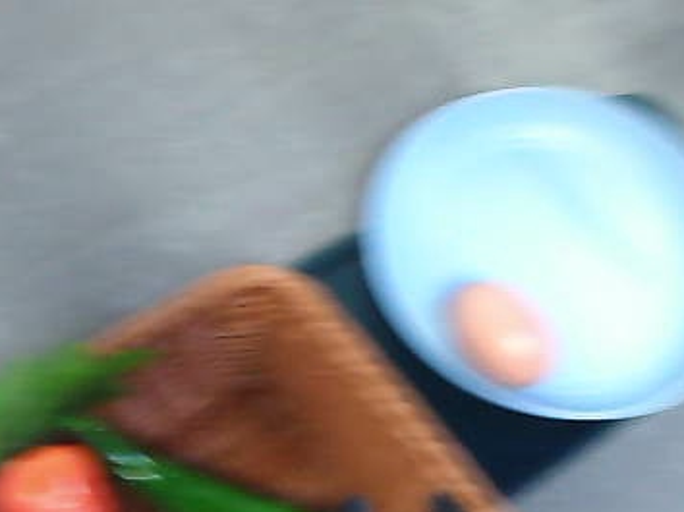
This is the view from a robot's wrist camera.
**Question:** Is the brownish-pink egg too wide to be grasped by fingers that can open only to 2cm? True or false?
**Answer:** true

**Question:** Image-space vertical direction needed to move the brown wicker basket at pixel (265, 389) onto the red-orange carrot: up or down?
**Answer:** down

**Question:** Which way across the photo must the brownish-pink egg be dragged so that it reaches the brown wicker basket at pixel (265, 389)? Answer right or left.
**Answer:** left

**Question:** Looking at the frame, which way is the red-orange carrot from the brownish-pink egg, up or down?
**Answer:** down

